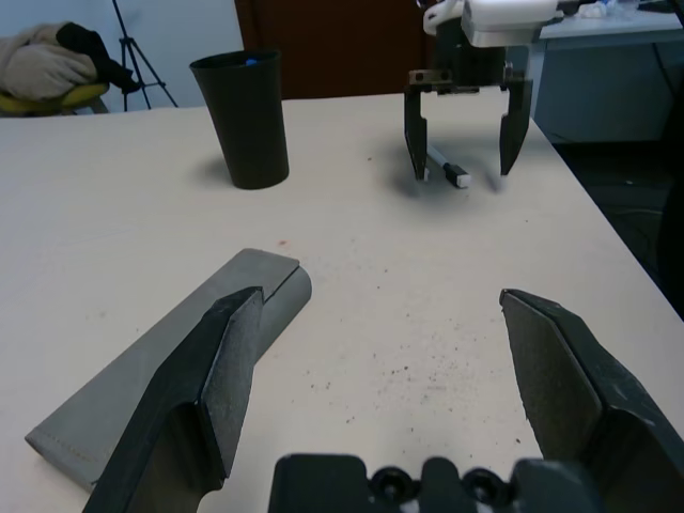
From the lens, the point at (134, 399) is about 19 centimetres away.
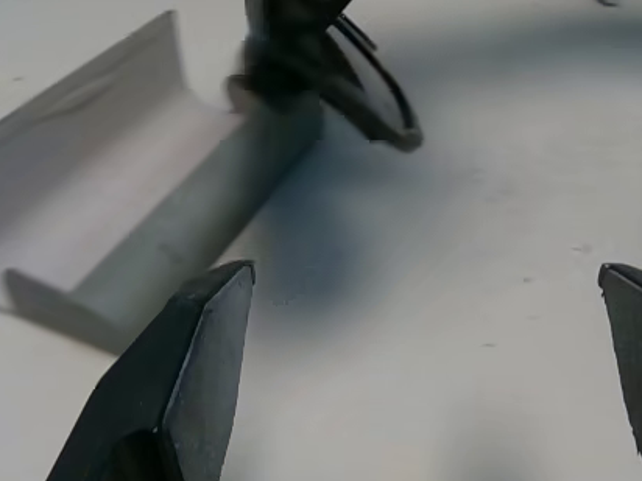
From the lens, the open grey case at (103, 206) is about 27 centimetres away.
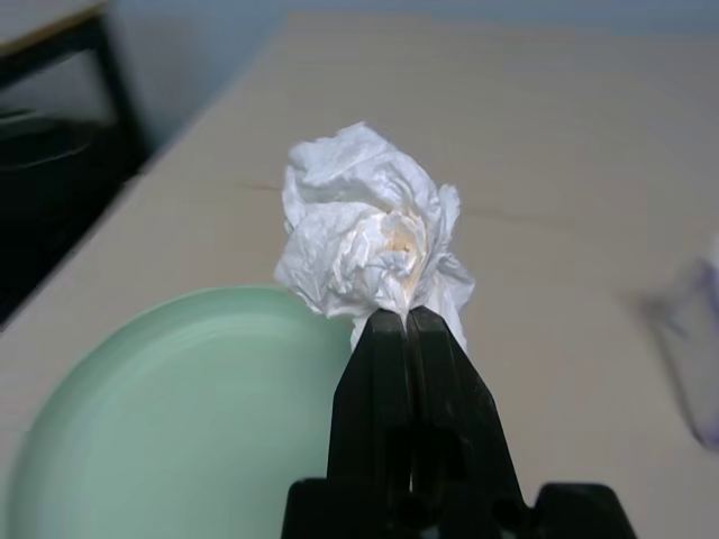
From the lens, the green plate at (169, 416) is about 24 centimetres away.
